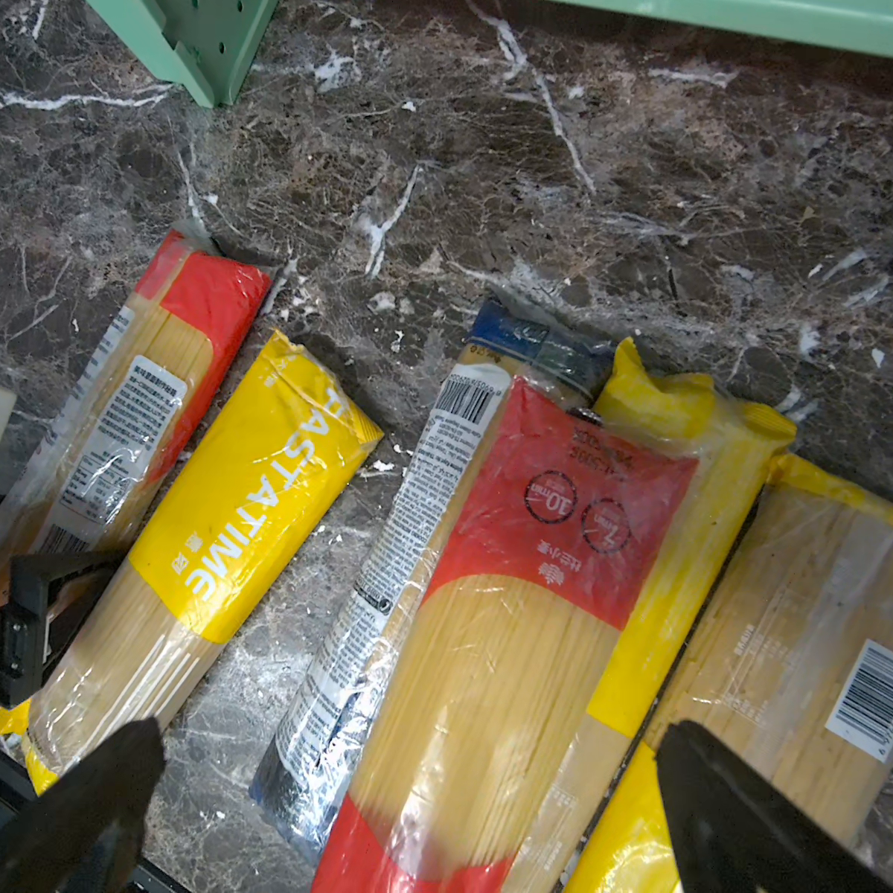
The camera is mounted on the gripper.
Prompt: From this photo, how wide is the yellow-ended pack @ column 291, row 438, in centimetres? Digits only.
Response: 7.6

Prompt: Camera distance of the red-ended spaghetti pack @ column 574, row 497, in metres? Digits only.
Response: 0.205

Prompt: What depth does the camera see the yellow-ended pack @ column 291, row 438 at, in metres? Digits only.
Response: 0.272

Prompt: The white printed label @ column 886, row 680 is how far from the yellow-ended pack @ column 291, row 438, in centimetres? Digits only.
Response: 28.2

